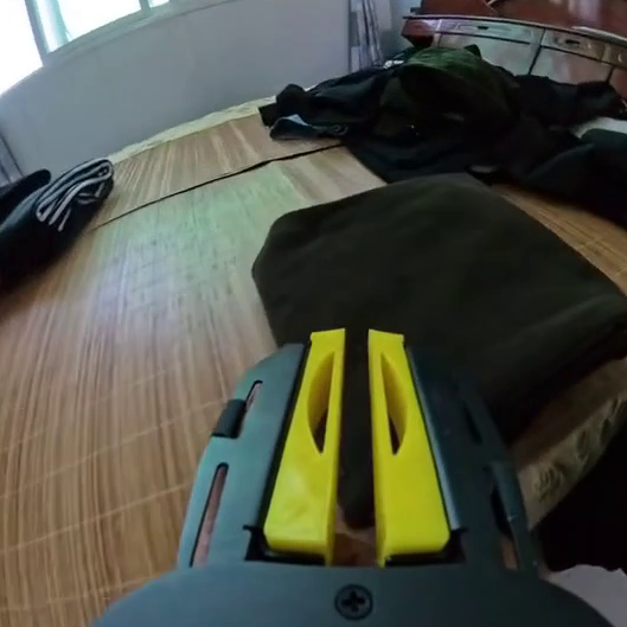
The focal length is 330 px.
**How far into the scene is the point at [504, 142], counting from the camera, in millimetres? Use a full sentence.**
The camera is separated from the point at [504, 142] by 612mm.

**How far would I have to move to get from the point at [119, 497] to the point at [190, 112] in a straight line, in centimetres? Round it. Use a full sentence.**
A straight line from the point at [119, 497] to the point at [190, 112] would be 275cm long.

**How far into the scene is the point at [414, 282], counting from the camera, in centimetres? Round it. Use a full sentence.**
Seen from the camera, the point at [414, 282] lies at a depth of 36cm.

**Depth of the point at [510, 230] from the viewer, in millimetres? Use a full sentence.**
The point at [510, 230] appears at a camera distance of 354mm.

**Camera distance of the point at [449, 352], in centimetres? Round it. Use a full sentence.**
Seen from the camera, the point at [449, 352] lies at a depth of 30cm.

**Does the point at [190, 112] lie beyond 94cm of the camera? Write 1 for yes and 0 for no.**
1

